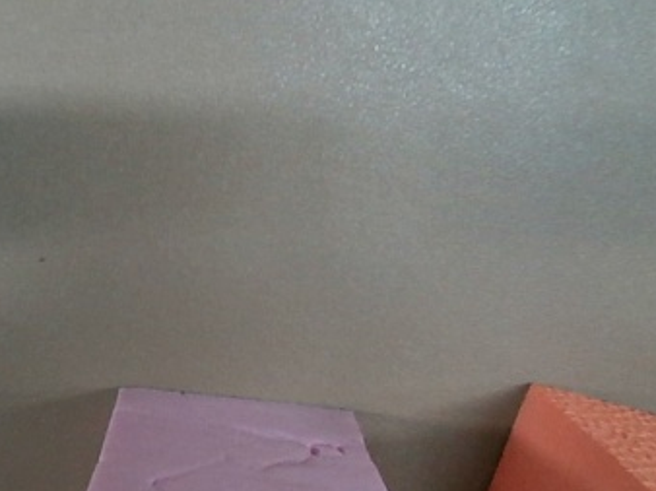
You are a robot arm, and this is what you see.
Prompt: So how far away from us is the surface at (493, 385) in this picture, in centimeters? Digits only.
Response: 19.8

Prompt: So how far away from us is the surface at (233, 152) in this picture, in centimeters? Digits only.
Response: 17.8

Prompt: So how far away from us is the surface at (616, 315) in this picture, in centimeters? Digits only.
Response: 19.9

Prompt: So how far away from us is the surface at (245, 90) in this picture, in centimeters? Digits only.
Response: 17.5

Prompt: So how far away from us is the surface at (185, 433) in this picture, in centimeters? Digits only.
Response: 16.5

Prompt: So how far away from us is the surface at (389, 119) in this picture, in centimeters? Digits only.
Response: 18.1

